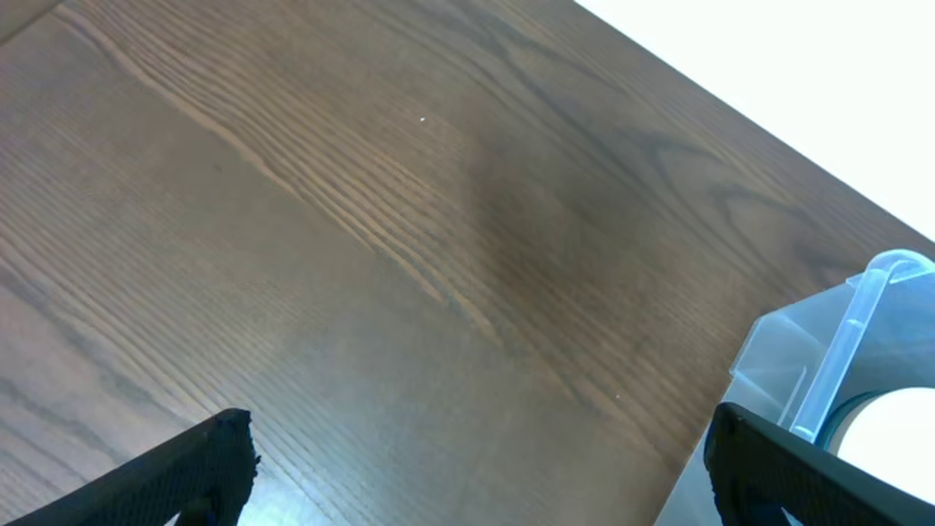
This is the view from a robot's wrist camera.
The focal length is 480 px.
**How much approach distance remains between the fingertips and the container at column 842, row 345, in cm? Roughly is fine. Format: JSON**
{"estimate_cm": 17}

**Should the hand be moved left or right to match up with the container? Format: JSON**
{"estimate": "right"}

